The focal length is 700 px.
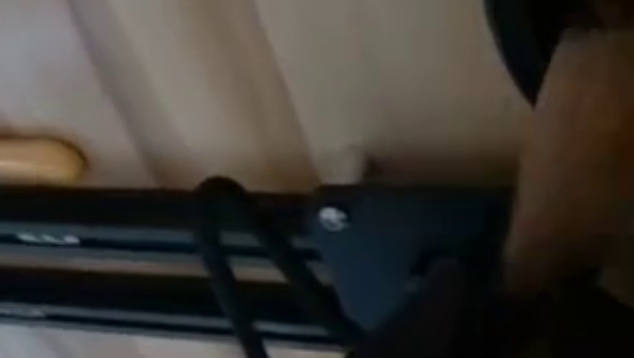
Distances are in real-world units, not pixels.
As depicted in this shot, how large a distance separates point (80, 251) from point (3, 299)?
75mm

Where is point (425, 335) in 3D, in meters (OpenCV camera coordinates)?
(0.012, 0.017, 0.076)

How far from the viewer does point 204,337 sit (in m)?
0.298

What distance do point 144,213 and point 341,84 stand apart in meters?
0.100

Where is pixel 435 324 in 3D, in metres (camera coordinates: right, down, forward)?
(0.014, 0.017, 0.079)

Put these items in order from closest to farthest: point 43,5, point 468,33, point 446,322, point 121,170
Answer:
point 446,322
point 468,33
point 43,5
point 121,170

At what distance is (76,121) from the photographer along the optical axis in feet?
0.813

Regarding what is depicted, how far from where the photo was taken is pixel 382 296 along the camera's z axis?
0.224 m

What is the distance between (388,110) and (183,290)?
0.438 feet

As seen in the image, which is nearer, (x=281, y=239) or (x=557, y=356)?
(x=557, y=356)

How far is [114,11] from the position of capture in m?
0.206

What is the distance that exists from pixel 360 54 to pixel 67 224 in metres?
0.142

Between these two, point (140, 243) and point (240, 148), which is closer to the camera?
point (240, 148)

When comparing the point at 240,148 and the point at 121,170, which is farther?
the point at 121,170

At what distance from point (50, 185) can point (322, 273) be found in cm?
11.6

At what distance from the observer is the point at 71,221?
274 millimetres

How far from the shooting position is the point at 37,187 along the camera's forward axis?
0.285m

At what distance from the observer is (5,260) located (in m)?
0.333

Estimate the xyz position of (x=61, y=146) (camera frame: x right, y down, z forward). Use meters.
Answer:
(-0.087, -0.011, 0.261)

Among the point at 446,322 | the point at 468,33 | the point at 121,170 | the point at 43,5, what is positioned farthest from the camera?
the point at 121,170

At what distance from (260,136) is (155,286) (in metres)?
0.105

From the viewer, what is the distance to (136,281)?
0.303 meters

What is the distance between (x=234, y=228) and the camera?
23.0cm
